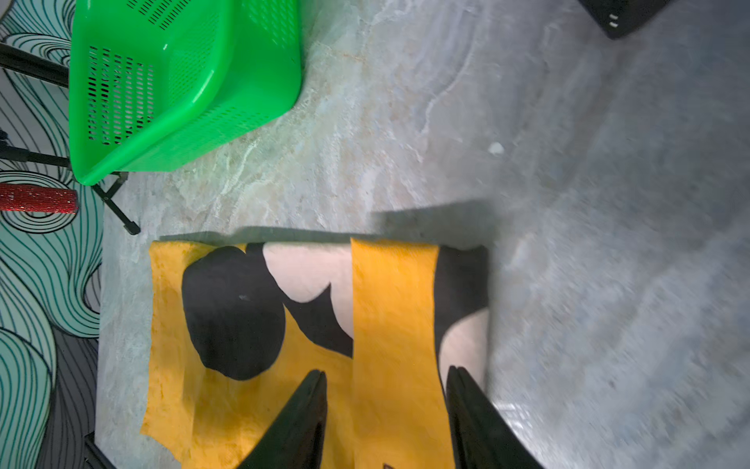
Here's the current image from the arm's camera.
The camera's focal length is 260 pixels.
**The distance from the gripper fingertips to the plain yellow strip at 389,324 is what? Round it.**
approx 8cm

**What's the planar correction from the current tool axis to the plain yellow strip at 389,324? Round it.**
1cm right / 4cm down

